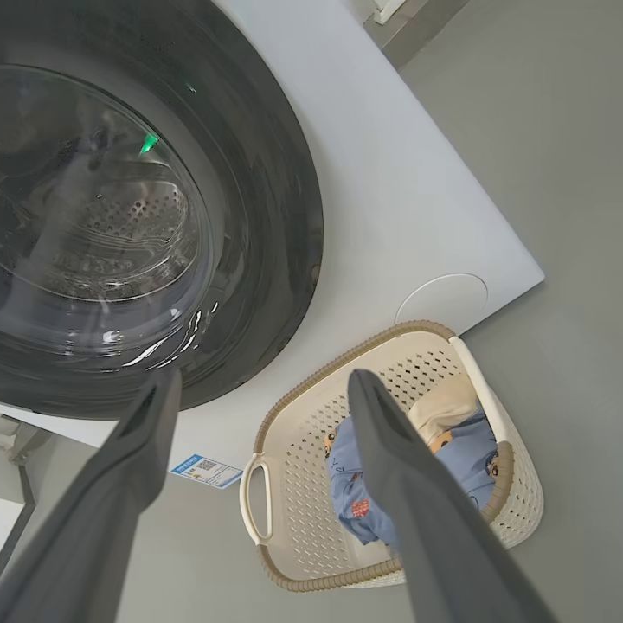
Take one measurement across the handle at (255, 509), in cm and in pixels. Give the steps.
Real size: about 9.3 cm
Edges: (252, 454), (258, 544)
Size in pixels = sqrt((258 - 252)^2 + (544 - 454)^2) = 90 px
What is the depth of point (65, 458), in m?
1.307
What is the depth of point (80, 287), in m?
0.471
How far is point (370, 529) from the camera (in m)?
0.398
